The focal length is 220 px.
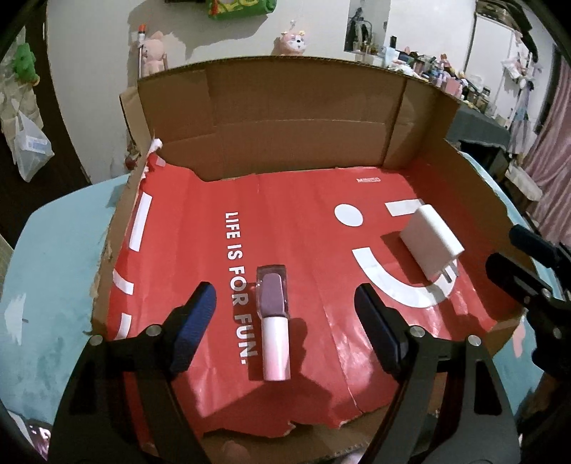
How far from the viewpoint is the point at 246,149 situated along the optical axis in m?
0.227

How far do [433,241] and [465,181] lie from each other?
118mm

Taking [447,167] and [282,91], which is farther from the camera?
[447,167]

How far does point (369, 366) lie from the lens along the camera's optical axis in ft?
0.427

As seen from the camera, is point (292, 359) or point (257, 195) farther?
point (257, 195)

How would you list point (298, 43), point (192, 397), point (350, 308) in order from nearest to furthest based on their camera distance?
point (192, 397), point (350, 308), point (298, 43)

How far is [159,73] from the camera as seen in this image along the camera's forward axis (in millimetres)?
139

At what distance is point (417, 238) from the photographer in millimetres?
180

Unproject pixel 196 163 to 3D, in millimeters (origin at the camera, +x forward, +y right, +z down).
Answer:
(224, -96, -72)

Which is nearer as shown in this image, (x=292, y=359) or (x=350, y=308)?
(x=292, y=359)

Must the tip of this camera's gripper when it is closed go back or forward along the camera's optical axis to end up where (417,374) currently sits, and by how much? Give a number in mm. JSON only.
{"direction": "back", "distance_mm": 83}

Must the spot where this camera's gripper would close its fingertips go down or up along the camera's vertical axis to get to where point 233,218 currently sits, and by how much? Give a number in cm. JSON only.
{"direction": "up", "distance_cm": 4.4}

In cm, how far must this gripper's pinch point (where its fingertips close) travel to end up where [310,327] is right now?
4.8

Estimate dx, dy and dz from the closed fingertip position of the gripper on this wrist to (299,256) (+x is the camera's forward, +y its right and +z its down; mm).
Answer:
(59, 14, -10)

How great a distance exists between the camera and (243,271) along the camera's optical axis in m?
0.178

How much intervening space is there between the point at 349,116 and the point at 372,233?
131 millimetres

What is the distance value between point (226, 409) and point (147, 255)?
129mm

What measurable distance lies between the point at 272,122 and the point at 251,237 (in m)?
0.119

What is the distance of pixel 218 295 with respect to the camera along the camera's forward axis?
0.536 feet

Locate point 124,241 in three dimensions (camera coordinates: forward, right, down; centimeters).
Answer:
(12.9, -11.5, 1.0)

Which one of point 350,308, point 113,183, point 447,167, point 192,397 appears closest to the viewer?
point 192,397

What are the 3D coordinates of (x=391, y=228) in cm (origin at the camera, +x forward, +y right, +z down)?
(21.8, 11.6, 0.1)

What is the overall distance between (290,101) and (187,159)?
0.125 m

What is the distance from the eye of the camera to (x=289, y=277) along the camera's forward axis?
0.577 ft

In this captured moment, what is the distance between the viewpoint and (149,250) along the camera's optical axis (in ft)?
0.501

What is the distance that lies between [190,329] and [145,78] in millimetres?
208

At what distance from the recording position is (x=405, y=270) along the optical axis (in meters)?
0.185
